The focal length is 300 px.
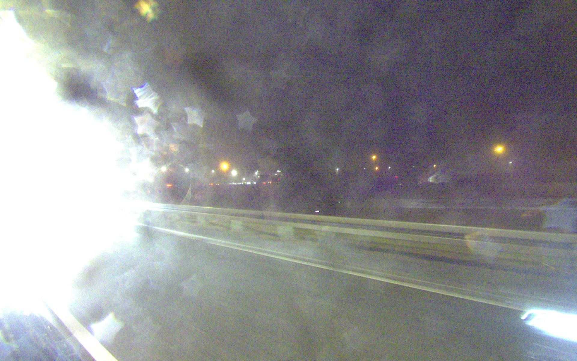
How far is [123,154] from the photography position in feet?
64.5

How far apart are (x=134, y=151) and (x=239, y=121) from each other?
1037 cm

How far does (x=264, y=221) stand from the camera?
24.1ft

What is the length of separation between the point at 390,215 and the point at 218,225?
5.66m

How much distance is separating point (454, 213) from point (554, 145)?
4388mm

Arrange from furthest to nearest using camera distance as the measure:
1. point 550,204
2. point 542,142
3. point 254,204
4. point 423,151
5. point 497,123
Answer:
1. point 254,204
2. point 423,151
3. point 497,123
4. point 542,142
5. point 550,204

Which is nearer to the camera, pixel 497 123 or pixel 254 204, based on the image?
pixel 497 123

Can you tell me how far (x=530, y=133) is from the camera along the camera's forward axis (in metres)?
9.73

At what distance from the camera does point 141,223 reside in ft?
39.2

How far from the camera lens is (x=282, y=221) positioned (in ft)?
22.4

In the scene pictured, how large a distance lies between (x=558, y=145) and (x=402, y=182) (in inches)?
184

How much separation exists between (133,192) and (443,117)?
1200 inches

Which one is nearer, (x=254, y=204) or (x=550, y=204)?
(x=550, y=204)

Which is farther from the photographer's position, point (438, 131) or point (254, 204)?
point (254, 204)

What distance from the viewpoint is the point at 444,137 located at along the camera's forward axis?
1223 cm

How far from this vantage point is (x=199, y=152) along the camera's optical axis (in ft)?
35.3

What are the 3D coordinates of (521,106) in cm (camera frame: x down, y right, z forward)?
(-236, 789, 997)

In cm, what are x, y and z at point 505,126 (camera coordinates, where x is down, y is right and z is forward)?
(-182, 780, 1058)

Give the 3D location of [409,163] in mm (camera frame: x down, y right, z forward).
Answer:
(-592, 4733, 11310)

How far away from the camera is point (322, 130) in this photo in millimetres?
13716

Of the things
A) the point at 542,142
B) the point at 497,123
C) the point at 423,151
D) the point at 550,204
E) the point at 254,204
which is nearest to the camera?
the point at 550,204

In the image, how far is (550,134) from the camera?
9379 millimetres

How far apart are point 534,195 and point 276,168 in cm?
1653
